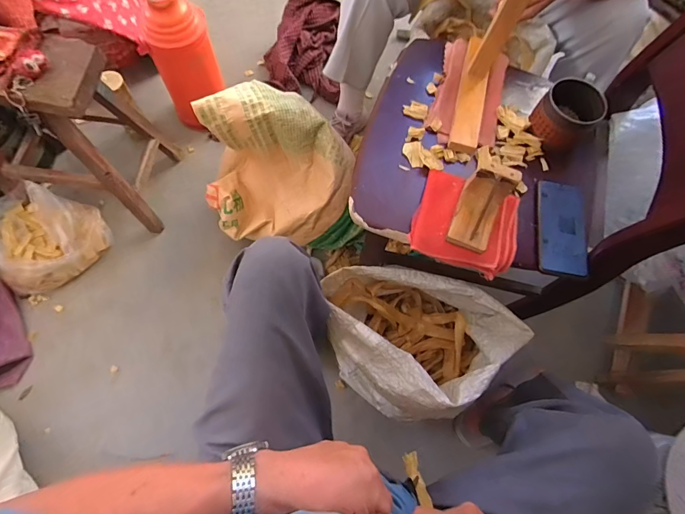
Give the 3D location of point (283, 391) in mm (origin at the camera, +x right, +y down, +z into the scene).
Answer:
(-77, 176, 491)

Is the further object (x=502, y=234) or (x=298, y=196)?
(x=298, y=196)

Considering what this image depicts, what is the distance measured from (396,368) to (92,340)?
768mm

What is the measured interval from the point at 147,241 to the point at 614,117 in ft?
3.660

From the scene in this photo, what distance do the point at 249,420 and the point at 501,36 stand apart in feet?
2.240

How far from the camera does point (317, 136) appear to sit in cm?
80.4

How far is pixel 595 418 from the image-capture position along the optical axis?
47.3 cm

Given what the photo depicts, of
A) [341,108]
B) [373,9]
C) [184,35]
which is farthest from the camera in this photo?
[341,108]

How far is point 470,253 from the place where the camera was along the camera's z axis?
587 millimetres

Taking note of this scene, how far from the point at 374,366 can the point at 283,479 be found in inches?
14.66

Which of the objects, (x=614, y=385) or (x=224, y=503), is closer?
(x=224, y=503)

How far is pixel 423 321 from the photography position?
0.833 m

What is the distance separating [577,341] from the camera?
3.057 ft

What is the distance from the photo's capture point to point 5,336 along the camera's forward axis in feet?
2.895

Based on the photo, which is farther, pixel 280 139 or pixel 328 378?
pixel 328 378

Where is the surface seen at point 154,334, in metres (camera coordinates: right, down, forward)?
(-0.472, 0.194, 0.945)

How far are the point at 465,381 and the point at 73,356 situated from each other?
90.8cm

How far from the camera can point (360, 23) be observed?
850 millimetres

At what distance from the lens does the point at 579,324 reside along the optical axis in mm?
925

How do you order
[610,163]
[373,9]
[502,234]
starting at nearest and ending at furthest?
[502,234] < [610,163] < [373,9]

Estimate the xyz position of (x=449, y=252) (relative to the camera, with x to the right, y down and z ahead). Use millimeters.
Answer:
(165, -7, 585)

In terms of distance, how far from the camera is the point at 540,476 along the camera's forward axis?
1.529 ft

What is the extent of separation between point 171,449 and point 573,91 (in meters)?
1.069
